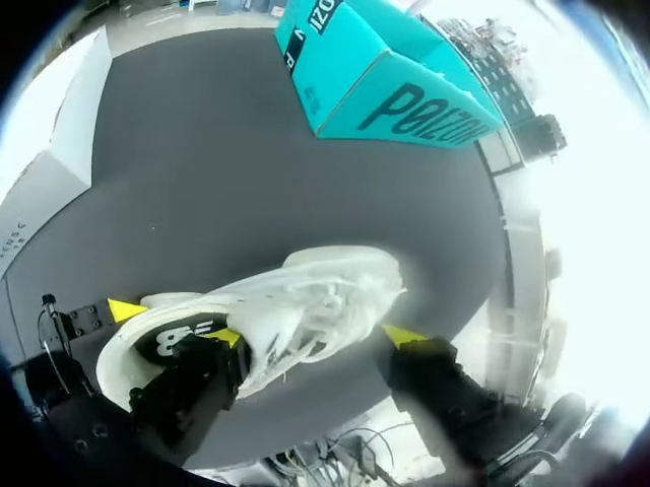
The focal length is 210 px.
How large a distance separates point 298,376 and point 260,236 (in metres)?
0.166

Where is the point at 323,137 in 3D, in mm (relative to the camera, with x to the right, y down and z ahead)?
(7, -144, 258)

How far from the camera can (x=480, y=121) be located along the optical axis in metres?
0.249

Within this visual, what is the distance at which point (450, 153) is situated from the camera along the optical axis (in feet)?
1.288

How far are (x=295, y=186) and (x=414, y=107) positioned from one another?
185mm

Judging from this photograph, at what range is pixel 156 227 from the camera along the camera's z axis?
6.87 inches

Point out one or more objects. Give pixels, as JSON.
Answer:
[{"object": "insole", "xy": [182, 335]}]

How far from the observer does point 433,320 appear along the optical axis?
312mm

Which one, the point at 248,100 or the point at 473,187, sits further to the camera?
the point at 473,187

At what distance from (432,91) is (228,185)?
0.844 ft

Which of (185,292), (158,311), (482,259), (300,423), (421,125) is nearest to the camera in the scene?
(158,311)

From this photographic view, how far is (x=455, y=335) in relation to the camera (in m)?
0.340

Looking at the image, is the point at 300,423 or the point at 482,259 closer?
the point at 300,423

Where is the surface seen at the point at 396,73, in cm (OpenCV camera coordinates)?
(7.4, -16.4, 14.4)

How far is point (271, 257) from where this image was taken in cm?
22.1

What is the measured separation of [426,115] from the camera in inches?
9.11

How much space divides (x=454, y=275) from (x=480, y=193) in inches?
11.11

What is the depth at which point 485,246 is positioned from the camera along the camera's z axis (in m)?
0.420
